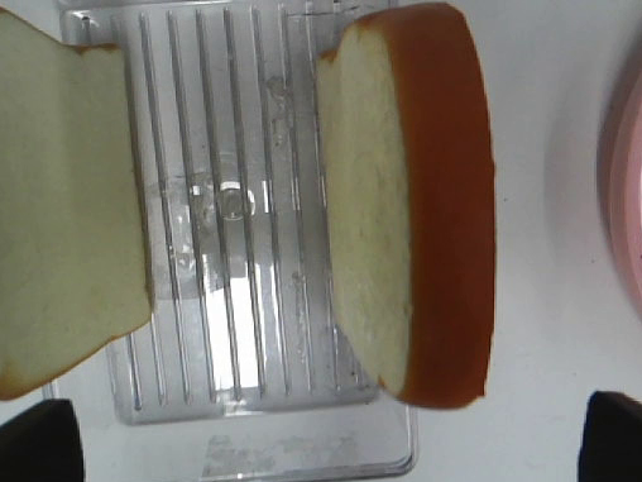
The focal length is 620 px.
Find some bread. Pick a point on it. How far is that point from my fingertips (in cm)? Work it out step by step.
Where the fingertips would meet: at (330, 440), depth ≈ 12.1 cm
Bread: at (37, 239), depth ≈ 17.9 cm
Forward = object depth − fingertip depth = 17.9 − 12.1 = 5.8 cm
Right of the fingertips ≈ -8.4 cm
Down from the fingertips ≈ -4.2 cm
Total distance = √(forward² + right² + down²) = √(5.8² + (-8.4)² + (-4.2)²) = 11.0 cm
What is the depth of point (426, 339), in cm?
13.5
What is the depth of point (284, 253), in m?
0.268
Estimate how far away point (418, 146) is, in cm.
12.6
